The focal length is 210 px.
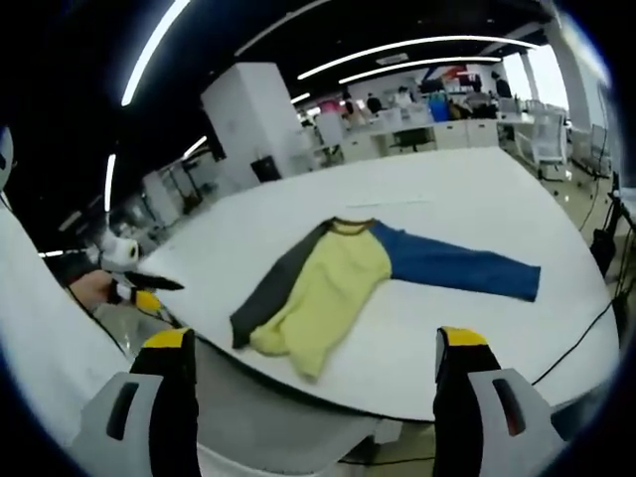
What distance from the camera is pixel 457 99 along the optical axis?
150.83 inches

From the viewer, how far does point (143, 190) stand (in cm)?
466.8

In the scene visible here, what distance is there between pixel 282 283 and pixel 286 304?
0.062 metres

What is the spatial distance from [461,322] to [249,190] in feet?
5.943

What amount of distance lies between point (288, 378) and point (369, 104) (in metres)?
7.367

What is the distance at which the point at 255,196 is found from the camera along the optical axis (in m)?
1.471

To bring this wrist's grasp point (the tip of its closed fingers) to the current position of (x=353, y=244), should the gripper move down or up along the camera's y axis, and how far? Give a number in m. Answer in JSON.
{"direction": "up", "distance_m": 0.042}

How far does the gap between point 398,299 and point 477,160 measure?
32.08 inches

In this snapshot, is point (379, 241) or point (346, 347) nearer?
point (346, 347)

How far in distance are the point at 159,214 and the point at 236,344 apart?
6671 millimetres

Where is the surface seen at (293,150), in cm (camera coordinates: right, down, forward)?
(-31.7, -137.8, 306.1)

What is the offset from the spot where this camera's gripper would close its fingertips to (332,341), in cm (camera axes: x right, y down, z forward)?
(1.7, 10.3, 17.4)

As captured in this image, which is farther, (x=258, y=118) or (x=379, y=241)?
(x=258, y=118)

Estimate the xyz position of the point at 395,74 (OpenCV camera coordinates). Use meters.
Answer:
(2.731, -5.595, 5.111)

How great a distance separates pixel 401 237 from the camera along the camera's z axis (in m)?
0.474

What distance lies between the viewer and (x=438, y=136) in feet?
6.036

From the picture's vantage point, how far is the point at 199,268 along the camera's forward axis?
0.775 m

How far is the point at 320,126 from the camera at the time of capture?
97.05 inches

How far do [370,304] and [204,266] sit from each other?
0.686 m

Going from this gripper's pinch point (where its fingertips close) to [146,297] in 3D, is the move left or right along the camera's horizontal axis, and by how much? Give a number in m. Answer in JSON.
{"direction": "left", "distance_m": 0.293}

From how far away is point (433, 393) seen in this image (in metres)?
0.184

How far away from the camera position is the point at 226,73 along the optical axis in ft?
7.733

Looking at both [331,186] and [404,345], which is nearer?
[404,345]

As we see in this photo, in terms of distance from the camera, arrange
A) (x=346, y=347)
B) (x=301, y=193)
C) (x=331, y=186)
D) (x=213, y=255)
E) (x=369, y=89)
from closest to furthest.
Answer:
(x=346, y=347) < (x=213, y=255) < (x=331, y=186) < (x=301, y=193) < (x=369, y=89)

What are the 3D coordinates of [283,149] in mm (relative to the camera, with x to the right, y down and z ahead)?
(-469, -1386, 3028)

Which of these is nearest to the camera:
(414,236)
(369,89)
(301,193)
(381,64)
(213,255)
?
(414,236)

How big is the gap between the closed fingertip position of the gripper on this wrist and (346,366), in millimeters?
201
